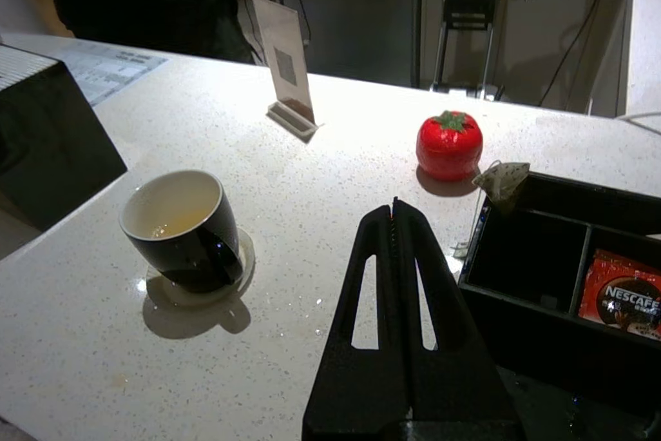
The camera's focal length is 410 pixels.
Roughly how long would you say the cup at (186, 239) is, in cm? ~11.6 cm
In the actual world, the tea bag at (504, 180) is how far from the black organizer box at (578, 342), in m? ~0.128 m
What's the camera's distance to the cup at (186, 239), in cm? ~33.5 cm
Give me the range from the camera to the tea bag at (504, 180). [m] ~0.319 m
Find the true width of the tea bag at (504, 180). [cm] ~3.9 cm
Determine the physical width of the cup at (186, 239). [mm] ~83 mm
